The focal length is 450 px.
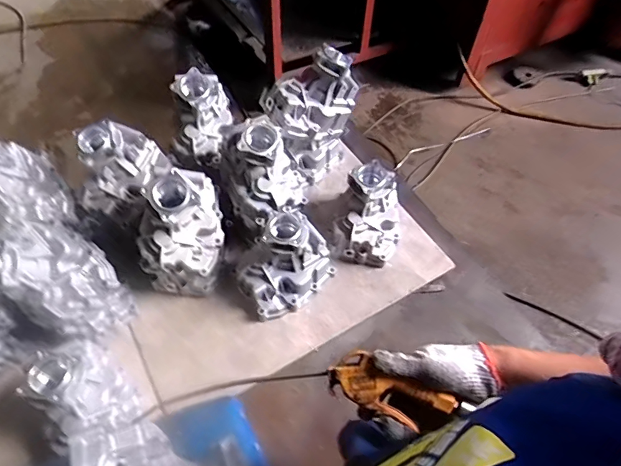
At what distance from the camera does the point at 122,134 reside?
3.460 feet

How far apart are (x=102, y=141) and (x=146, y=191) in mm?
214

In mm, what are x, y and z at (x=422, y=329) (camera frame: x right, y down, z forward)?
(282, 243, 1127)

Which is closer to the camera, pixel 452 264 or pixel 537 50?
pixel 452 264

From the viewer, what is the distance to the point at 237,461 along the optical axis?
642mm

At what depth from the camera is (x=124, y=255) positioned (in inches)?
46.76

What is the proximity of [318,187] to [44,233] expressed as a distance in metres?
0.74

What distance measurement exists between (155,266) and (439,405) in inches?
28.79

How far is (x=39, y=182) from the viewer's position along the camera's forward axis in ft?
3.49

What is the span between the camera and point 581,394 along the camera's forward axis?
29.7cm

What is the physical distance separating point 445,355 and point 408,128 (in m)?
1.86

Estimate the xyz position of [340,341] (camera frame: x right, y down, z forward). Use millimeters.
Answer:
(73, 265, 1095)

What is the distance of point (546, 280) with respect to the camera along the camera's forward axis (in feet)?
5.65

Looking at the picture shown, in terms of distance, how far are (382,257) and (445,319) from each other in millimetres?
223

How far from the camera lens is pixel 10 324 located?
3.119 feet

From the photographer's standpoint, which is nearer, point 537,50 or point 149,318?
point 149,318

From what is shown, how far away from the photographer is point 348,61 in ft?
3.87

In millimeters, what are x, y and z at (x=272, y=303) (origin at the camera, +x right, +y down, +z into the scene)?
(-93, 171, 1079)

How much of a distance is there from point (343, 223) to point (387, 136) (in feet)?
3.56

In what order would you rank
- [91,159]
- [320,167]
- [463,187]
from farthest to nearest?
[463,187] → [320,167] → [91,159]

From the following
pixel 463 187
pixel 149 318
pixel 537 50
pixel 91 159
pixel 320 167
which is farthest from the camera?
pixel 537 50

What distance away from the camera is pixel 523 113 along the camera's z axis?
92.15 inches

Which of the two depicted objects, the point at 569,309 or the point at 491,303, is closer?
the point at 491,303
